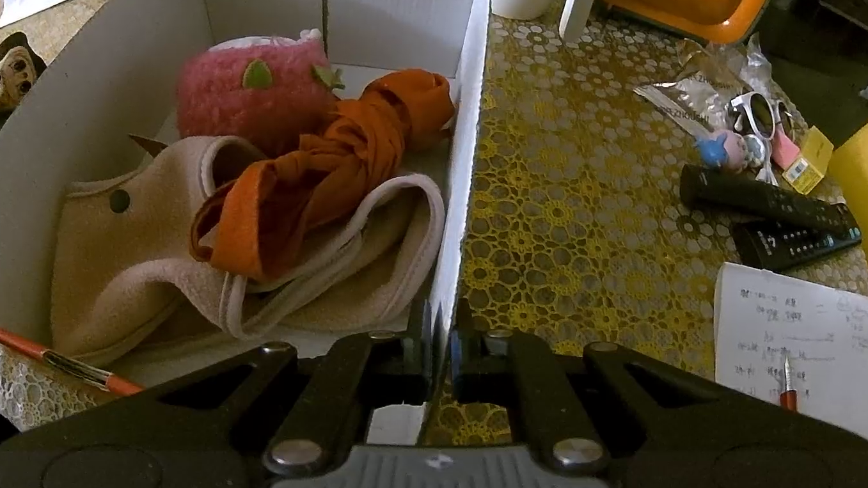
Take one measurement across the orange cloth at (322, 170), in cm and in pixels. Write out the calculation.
Real size ≈ 4.2 cm
Endpoints: (300, 140), (352, 212)
Size in pixels = √((352 − 300)² + (212 − 140)²) = 89 px
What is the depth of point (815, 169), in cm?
30.8
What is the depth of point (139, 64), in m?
0.229
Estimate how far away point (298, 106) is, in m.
0.225
